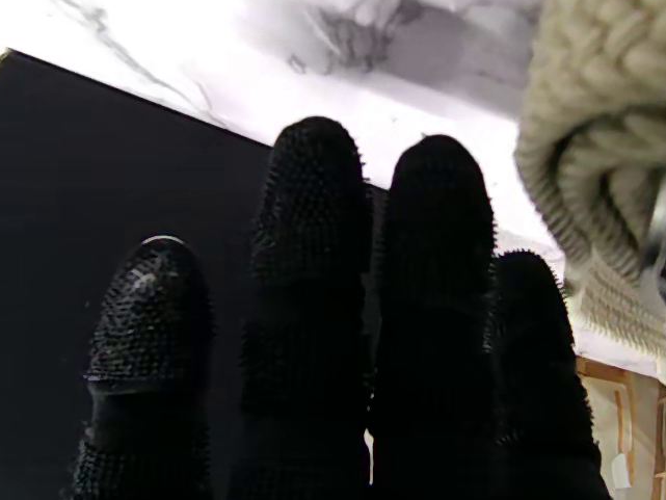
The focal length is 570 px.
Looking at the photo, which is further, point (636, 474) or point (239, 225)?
point (636, 474)

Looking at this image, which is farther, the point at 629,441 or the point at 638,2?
the point at 629,441

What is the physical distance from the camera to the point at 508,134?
5.40 inches

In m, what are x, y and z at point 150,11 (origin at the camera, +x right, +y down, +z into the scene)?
(-0.041, -0.054, 0.134)

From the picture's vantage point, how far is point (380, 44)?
4.58 inches

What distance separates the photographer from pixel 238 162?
0.650 feet

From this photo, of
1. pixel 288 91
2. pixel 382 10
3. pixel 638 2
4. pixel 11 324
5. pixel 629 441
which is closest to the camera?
pixel 638 2

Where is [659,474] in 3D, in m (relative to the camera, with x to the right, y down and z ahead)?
(0.512, 0.354, 0.836)

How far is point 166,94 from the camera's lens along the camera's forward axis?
181 mm

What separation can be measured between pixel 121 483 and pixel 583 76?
0.298 feet

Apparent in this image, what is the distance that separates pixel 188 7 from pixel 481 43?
0.065 meters

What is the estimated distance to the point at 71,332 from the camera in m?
0.182

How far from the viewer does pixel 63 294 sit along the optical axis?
0.182 meters

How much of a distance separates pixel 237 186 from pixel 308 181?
0.118m

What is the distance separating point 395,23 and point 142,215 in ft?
0.372

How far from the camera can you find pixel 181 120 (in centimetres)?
19.5

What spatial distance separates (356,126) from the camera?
0.162 meters

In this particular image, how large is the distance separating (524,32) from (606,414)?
2.776 ft

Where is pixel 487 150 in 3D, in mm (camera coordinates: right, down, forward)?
(43, -27, 150)

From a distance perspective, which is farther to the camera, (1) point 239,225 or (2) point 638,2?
(1) point 239,225

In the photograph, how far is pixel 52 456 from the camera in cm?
17.8

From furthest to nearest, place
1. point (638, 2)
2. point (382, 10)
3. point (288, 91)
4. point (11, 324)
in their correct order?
point (11, 324) > point (288, 91) > point (382, 10) > point (638, 2)

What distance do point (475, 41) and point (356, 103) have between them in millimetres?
48
